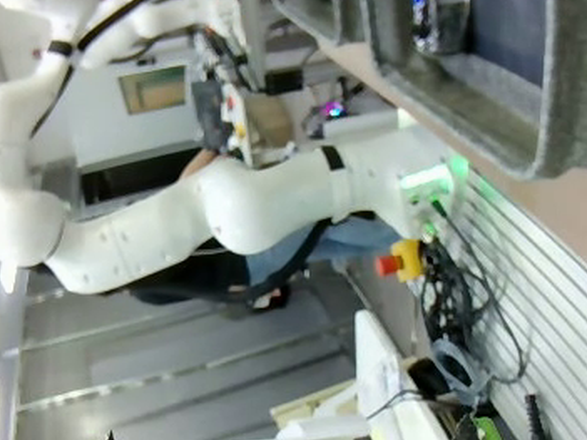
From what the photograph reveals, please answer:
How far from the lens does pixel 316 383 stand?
13.384 ft

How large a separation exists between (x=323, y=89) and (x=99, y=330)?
9.275ft

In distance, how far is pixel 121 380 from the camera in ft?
13.510

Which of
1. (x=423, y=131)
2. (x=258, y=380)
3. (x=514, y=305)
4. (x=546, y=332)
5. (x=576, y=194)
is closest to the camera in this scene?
(x=576, y=194)

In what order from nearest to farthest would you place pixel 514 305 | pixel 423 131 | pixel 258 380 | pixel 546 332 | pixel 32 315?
pixel 546 332
pixel 514 305
pixel 423 131
pixel 258 380
pixel 32 315

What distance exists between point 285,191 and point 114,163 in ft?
16.222

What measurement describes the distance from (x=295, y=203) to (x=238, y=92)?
172.1 centimetres

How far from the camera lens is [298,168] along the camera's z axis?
93.2 centimetres

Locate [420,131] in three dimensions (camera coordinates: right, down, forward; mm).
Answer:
(207, -147, 982)

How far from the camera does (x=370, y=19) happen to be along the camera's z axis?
23.16 inches

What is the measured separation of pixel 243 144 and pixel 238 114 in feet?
0.432

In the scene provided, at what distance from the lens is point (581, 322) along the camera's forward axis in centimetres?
70.3

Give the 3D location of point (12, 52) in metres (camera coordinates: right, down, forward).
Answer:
(-2.877, -1.797, 5.742)

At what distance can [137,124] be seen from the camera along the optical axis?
17.912 ft

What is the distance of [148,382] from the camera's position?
4080 millimetres

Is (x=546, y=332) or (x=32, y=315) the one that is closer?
(x=546, y=332)

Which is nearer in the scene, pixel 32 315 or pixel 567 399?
pixel 567 399

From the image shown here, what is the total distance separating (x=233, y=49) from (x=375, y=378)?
178.3 centimetres

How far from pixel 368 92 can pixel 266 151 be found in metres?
0.571

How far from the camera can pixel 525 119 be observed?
1.605 ft

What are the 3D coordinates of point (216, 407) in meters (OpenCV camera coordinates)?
(-0.512, 1.245, 3.927)

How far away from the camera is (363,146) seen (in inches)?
37.92

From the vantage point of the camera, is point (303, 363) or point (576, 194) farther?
point (303, 363)
